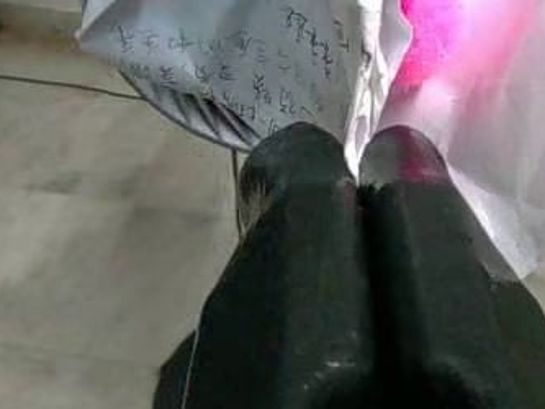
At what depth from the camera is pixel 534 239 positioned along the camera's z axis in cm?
10.0

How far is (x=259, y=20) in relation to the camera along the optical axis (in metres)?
0.133

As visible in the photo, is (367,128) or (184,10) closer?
(367,128)

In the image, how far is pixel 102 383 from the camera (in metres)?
0.913

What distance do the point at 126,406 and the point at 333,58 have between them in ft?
2.804

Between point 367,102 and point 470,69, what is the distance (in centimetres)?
1.9

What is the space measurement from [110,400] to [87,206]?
34.0cm

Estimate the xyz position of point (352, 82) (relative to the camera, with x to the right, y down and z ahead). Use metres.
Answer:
(0.013, -0.020, 0.106)

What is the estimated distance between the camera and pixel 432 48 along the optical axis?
0.366ft

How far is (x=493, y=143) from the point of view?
0.106 meters

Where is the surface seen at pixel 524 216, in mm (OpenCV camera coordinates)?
(38, 2, 100)

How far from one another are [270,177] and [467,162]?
0.042 m

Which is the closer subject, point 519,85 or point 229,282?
point 229,282

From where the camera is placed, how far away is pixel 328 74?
0.115m

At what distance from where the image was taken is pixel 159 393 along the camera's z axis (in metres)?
0.900

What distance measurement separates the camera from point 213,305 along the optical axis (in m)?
0.069

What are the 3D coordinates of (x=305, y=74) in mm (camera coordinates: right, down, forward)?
(6, -25, 124)

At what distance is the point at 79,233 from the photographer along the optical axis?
1.075 m

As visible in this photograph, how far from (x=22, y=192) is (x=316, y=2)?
3.637ft

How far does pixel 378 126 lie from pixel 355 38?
2.1cm

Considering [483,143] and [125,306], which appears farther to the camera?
[125,306]

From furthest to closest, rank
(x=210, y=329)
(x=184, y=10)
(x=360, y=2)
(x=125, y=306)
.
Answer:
(x=125, y=306), (x=184, y=10), (x=360, y=2), (x=210, y=329)

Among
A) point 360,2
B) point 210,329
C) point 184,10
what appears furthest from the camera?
point 184,10
